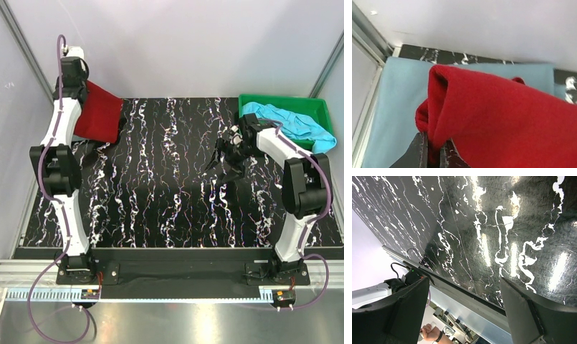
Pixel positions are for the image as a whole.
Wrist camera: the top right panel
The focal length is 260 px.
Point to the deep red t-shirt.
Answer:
(510, 128)

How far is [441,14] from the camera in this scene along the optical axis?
32.3 cm

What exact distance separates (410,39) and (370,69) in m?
0.098

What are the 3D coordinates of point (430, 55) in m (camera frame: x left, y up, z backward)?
(0.055, 0.044, -0.415)

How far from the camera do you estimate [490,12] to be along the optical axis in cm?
30.0

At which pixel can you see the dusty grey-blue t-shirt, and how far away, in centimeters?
(399, 115), 36.5 centimeters

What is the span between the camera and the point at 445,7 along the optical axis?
311 mm

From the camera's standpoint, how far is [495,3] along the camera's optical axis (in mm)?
283

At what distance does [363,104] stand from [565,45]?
12.76 inches

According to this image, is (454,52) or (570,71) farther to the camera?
(454,52)

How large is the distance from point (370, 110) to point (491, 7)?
264mm

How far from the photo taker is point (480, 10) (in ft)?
0.983

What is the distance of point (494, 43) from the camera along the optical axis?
0.358m

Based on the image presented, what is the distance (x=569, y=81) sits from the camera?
1.227 feet

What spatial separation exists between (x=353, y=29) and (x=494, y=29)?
0.200m

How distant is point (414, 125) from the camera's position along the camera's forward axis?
357 mm

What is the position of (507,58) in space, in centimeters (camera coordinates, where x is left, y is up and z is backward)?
(-6.2, 3.6, -38.9)

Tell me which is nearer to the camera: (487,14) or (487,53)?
(487,14)

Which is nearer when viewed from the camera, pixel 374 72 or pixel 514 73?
pixel 514 73
